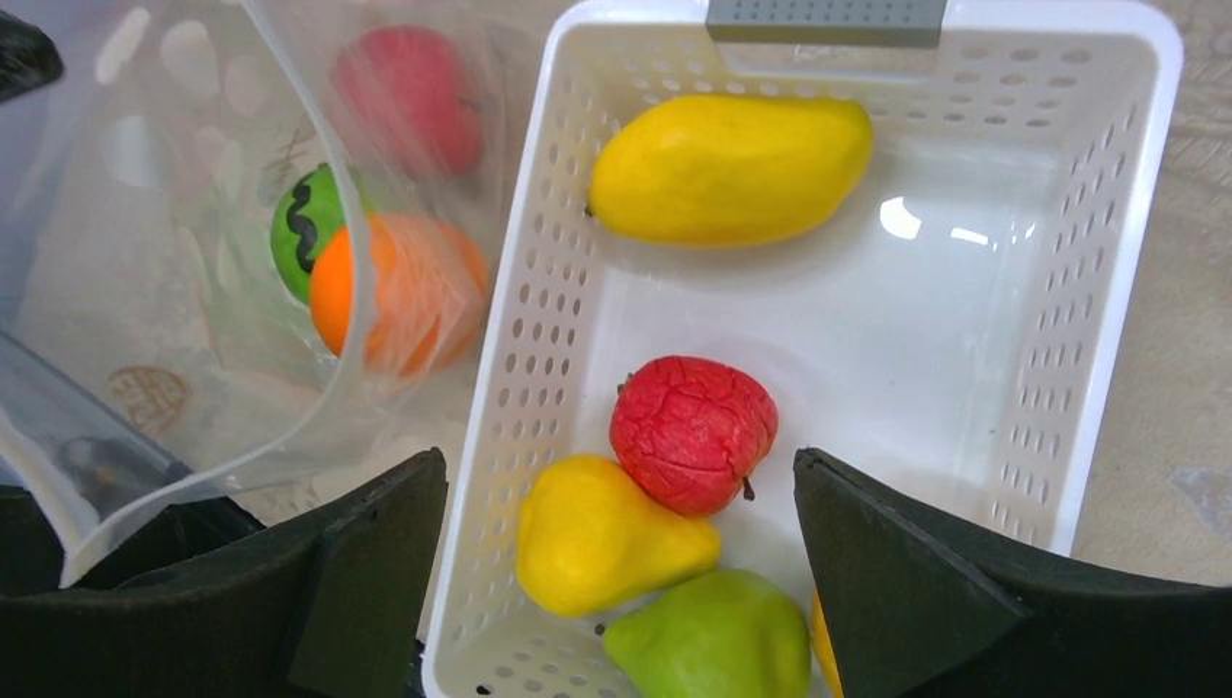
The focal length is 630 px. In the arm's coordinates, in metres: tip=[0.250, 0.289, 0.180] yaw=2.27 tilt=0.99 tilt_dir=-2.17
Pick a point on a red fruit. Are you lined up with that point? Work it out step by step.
Red fruit: pixel (695, 418)
Where the gripper would land if lowered straight down: (720, 455)
Gap right in the image ≈ -0.009 m
Gap up in the image ≈ 0.014 m
Image right, in the arm's axes = (cos(yaw), sin(yaw)) = (cos(2.27), sin(2.27)) = (-0.644, 0.765)
Image up, in the arm's axes = (-sin(yaw), cos(yaw)) = (-0.765, -0.644)
Move = gap right × image right + gap up × image up = -0.009 × (-0.644, 0.765) + 0.014 × (-0.765, -0.644) = (-0.005, -0.016) m
Target = tip + move = (0.250, 0.289) + (-0.005, -0.016) = (0.245, 0.273) m
Length of the move = √((-0.005)² + (-0.016)²) = 0.017 m
Lined up (within 0.02 m)? 0.017 < 0.02, so yes
